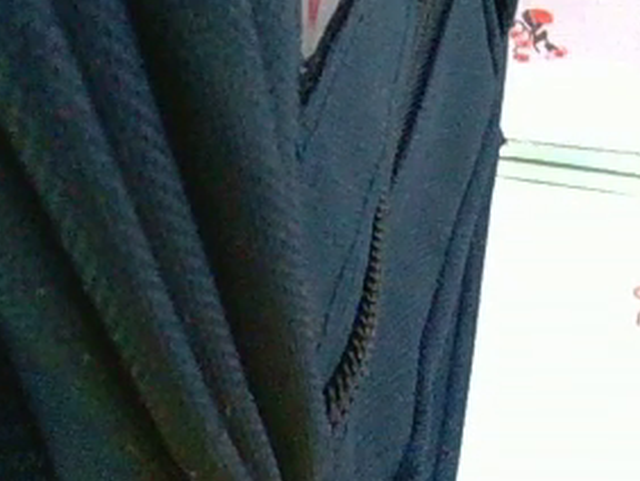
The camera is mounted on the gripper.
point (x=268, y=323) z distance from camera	81 millimetres.
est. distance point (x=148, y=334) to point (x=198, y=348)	7 millimetres.
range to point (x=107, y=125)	64 millimetres.
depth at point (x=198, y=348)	75 millimetres.
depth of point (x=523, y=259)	796 millimetres.
